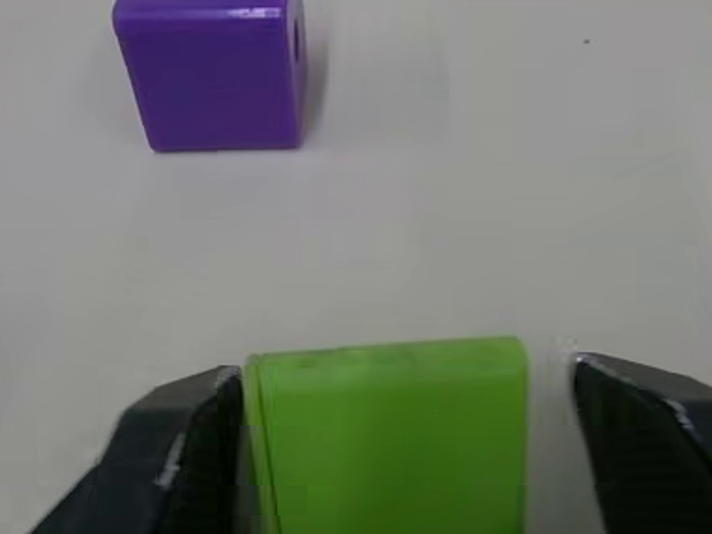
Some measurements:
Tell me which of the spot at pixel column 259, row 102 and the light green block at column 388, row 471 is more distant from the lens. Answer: the spot at pixel column 259, row 102
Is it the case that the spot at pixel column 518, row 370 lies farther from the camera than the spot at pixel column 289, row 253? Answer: no
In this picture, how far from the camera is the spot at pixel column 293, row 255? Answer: 4.7 inches
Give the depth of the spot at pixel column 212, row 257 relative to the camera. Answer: 4.7 inches
